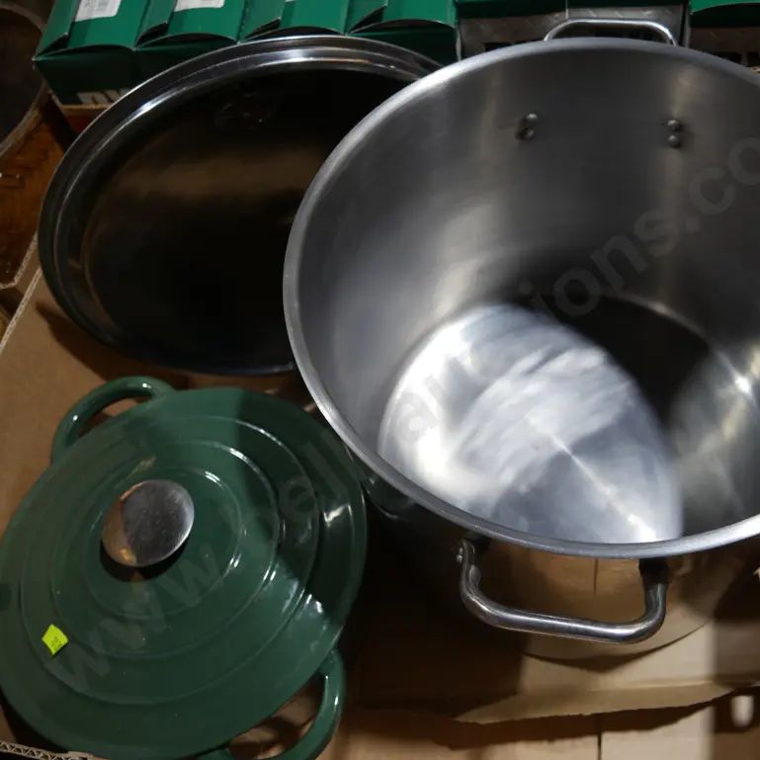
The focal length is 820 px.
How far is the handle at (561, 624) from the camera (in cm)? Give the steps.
Edge pixels: (459, 581), (666, 605)
Actual span ≈ 10.0 cm
Apparent span = √((666 - 459)² + (605 - 581)²) = 208 px
Depth = focal length · actual span / apparent span = 820 · 10.0 / 208 = 39.4 cm
